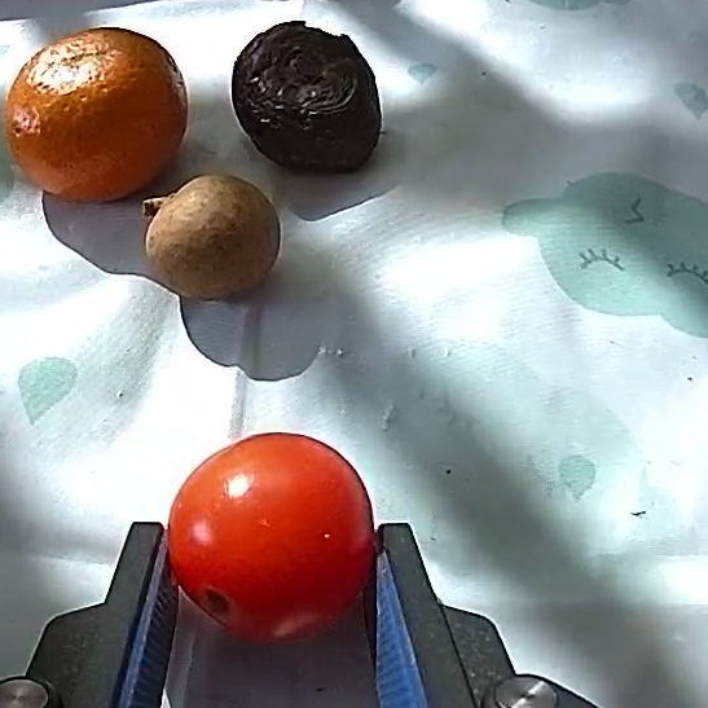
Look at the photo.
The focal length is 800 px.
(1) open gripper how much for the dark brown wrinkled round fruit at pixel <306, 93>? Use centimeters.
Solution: ~3.3 cm.
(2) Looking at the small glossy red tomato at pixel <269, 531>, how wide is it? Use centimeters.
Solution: ~2.9 cm.
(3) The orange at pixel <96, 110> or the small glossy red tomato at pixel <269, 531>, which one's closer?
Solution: The small glossy red tomato.
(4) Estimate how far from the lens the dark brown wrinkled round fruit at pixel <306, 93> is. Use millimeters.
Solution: ~168 mm.
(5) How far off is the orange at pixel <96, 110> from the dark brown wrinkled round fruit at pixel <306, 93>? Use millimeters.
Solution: ~46 mm.
